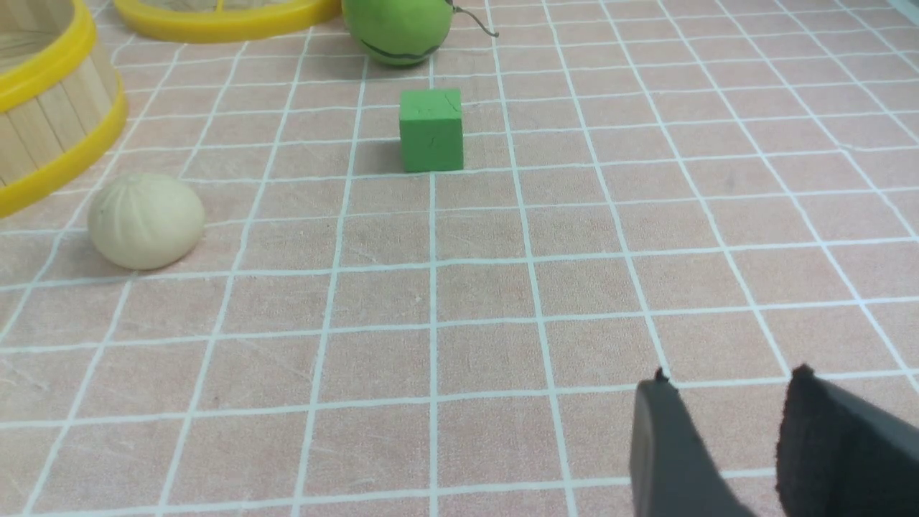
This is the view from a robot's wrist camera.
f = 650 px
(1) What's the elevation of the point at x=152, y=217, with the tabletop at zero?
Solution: 0.030 metres
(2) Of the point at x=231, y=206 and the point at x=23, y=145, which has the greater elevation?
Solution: The point at x=23, y=145
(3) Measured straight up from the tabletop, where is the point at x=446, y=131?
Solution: 0.026 metres
